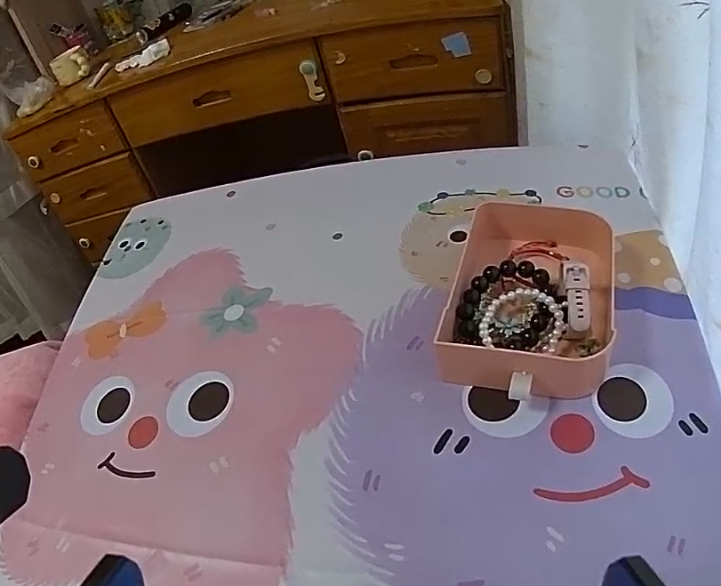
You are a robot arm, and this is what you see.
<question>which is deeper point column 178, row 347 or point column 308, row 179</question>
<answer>It would be point column 308, row 179.</answer>
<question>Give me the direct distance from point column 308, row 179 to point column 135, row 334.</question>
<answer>Around 28.5 cm, point to point.</answer>
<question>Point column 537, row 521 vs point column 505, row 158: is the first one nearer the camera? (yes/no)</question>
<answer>yes</answer>
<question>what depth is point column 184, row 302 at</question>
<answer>I'd say 57.1 cm.</answer>
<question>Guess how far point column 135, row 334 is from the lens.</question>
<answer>Roughly 55.7 cm.</answer>
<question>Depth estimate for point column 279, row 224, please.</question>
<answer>Close to 62.6 cm.</answer>
